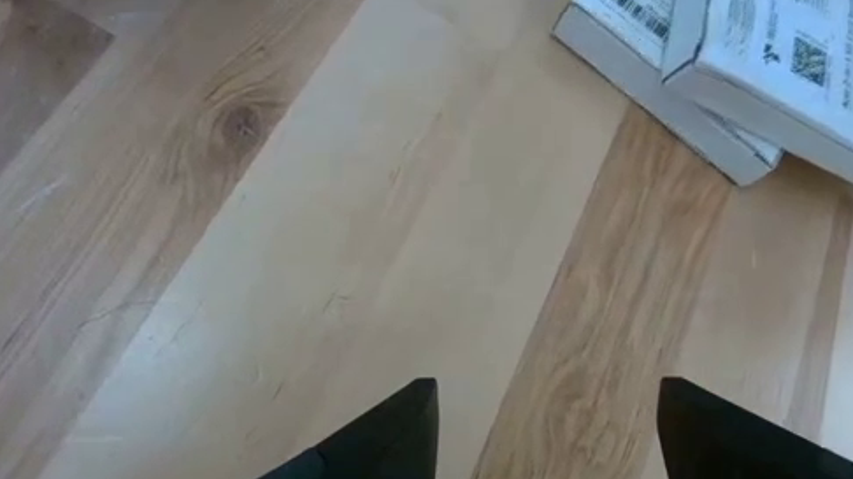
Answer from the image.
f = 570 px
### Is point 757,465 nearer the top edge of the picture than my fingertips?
No.

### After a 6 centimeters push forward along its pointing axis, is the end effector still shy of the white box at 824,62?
yes

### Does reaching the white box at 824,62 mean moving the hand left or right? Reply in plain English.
Hmm, right.

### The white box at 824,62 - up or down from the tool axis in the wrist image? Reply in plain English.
Looks like up.

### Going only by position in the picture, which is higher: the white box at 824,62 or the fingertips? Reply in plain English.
The white box at 824,62 is higher in the picture.

